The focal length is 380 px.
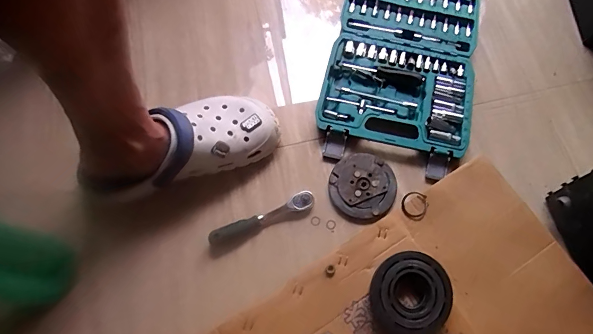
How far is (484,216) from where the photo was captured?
19.86 inches

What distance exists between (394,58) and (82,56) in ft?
1.405

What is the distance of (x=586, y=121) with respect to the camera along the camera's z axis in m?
0.579

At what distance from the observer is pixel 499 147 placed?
579 millimetres

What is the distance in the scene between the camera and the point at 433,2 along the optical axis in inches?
24.72

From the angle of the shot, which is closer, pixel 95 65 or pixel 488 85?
pixel 95 65

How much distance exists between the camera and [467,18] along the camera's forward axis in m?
0.620

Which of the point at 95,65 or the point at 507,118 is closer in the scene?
the point at 95,65

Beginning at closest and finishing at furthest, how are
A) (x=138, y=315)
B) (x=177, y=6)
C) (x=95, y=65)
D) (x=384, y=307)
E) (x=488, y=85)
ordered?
(x=95, y=65), (x=384, y=307), (x=138, y=315), (x=488, y=85), (x=177, y=6)

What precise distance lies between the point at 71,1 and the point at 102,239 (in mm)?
359

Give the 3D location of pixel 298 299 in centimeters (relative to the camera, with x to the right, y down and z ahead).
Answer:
(0.7, 17.2, 50.5)

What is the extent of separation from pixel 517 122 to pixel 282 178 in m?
0.401

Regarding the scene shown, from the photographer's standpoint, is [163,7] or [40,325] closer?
[40,325]

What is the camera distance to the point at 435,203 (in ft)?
1.738

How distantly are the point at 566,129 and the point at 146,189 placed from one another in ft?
2.154

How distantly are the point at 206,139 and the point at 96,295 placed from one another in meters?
0.255

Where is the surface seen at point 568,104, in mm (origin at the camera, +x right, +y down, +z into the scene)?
(475, -108, 588)

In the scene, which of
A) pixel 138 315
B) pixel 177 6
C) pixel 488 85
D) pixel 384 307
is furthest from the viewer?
pixel 177 6

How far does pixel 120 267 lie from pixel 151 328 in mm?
101

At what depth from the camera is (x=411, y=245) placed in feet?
1.701

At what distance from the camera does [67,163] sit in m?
0.712

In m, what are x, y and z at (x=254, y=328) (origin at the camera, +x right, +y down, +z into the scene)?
(-0.048, 0.202, 0.498)

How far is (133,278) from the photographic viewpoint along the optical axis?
0.562 metres
